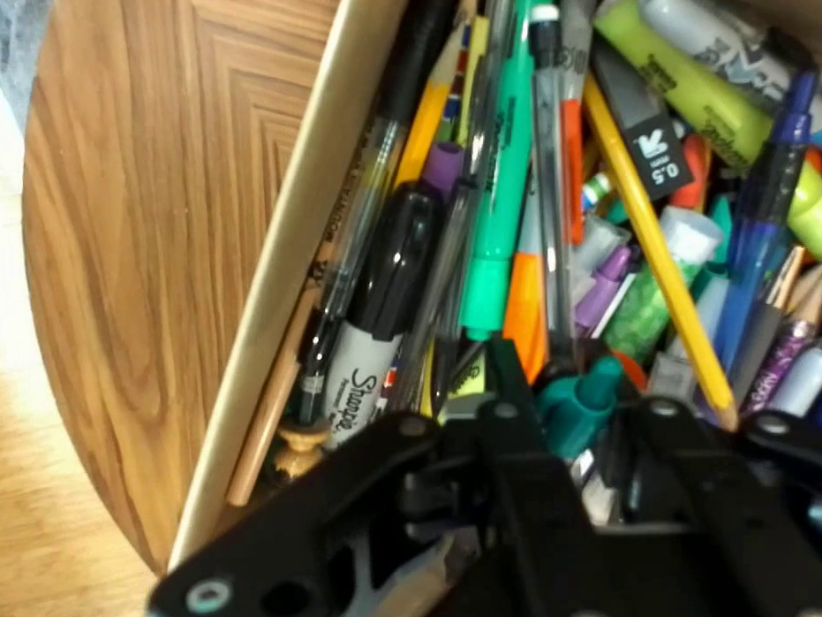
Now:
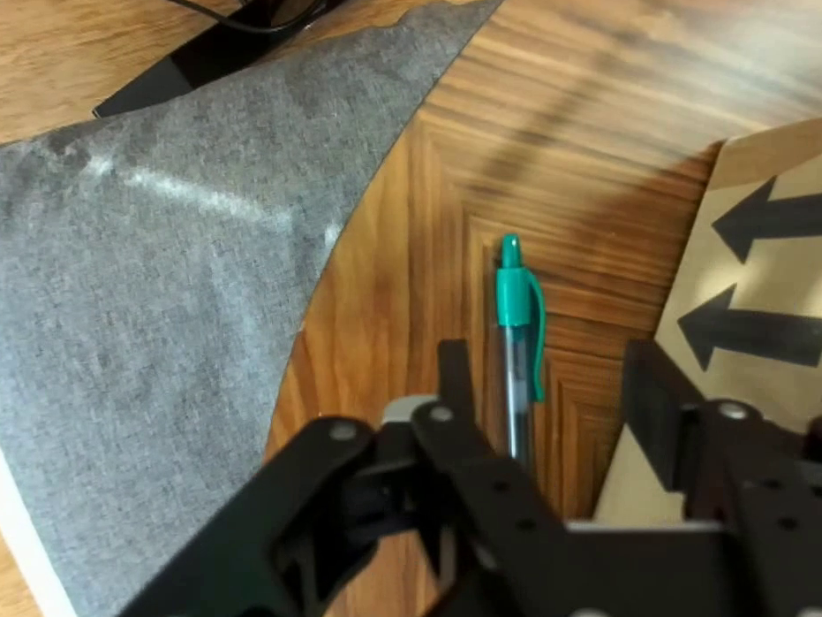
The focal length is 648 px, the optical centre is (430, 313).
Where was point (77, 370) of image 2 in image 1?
hidden
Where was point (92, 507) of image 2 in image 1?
hidden
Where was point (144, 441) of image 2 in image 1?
hidden
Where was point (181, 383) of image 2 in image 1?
hidden
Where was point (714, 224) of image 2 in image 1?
out of view
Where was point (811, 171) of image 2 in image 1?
out of view
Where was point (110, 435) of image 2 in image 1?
hidden
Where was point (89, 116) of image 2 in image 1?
out of view
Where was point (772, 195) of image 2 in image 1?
out of view
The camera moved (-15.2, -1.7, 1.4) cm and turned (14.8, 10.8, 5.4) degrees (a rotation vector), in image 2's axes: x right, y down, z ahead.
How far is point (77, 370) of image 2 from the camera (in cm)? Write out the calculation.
Same point in image 1: hidden, so can't triangulate
Depth by eye ≈ 64.5 cm
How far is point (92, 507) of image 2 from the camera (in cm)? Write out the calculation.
Same point in image 1: hidden, so can't triangulate
Depth by eye ≈ 66.9 cm
